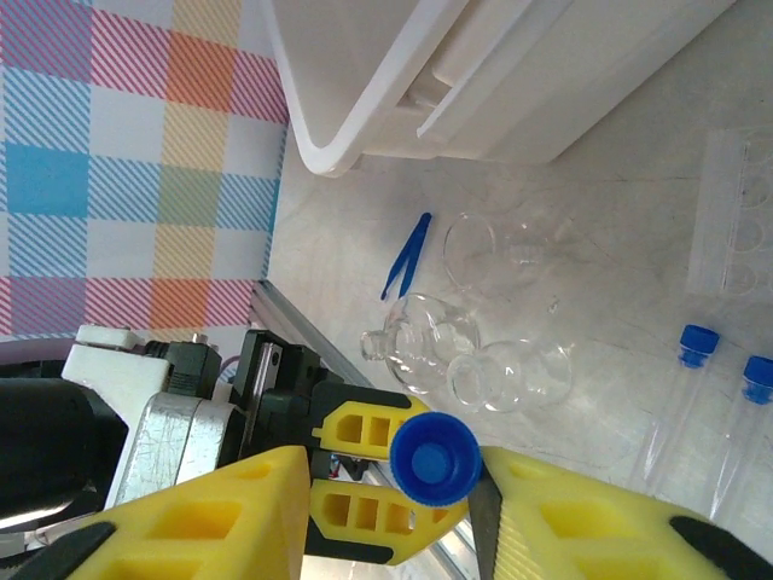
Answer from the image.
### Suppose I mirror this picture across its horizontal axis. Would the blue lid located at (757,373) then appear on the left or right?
right

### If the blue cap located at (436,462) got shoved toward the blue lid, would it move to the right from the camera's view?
yes

